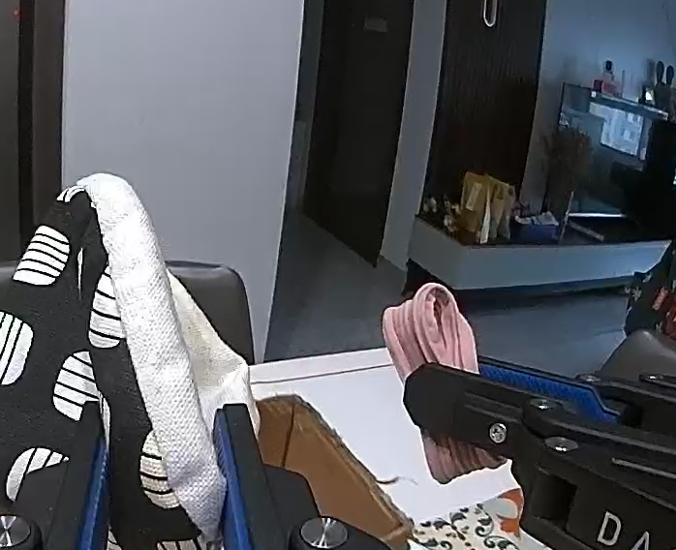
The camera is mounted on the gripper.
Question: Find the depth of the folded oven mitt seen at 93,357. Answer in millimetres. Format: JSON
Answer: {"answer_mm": 103}

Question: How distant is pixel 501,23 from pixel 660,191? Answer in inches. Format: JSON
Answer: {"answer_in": 67.2}

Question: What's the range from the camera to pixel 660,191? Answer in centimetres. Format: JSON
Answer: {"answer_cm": 347.0}

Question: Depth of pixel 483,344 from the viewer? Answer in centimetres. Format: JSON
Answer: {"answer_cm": 251.7}

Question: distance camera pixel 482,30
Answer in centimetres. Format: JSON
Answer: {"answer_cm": 257.4}

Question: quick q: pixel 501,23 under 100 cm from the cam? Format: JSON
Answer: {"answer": false}

